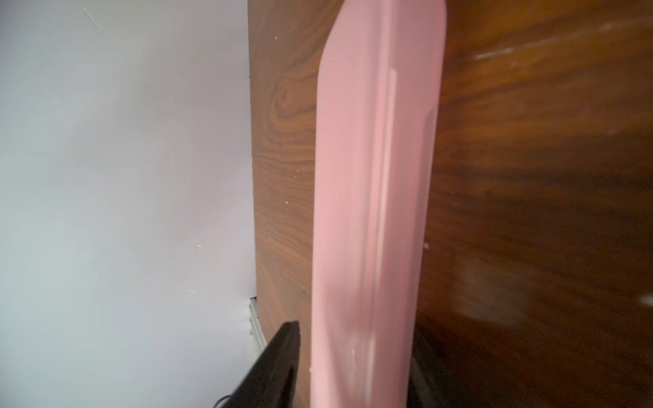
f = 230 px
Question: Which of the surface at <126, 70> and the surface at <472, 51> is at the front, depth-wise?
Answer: The surface at <472, 51>

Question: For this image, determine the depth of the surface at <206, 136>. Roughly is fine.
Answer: About 39 centimeters

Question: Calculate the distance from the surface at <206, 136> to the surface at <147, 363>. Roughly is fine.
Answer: About 41 centimeters

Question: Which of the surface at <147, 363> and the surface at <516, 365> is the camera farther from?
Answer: The surface at <147, 363>

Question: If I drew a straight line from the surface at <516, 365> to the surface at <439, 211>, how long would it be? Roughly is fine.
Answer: About 5 centimeters

